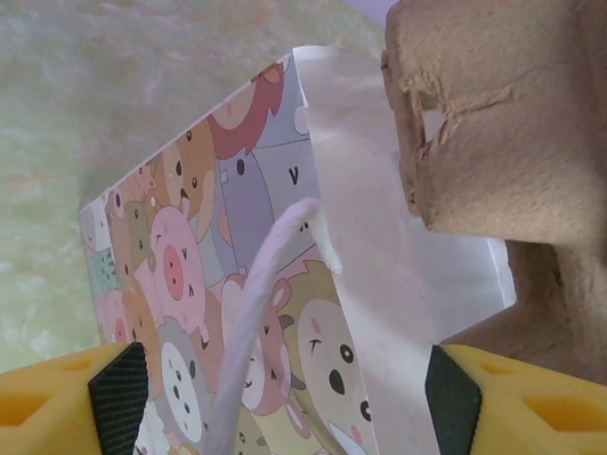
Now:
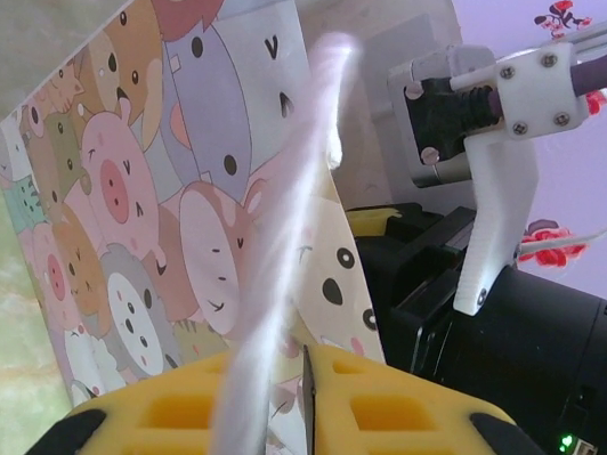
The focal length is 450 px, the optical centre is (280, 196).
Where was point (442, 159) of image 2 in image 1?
moved
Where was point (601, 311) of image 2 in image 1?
moved
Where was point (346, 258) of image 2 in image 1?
moved
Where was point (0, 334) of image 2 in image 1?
hidden
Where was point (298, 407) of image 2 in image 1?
out of view
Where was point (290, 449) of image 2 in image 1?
out of view
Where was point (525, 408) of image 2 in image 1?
out of view
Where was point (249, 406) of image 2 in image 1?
on the gripper
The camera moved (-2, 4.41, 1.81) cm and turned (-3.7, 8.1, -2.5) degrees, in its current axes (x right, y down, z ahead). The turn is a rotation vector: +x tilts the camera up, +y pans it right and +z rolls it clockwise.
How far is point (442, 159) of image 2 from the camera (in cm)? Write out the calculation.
Match in image 1: it moved, so can't triangulate
Estimated depth: about 13.2 cm
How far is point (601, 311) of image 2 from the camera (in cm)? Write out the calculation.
Match in image 1: it moved, so can't triangulate
Estimated depth: about 12.9 cm
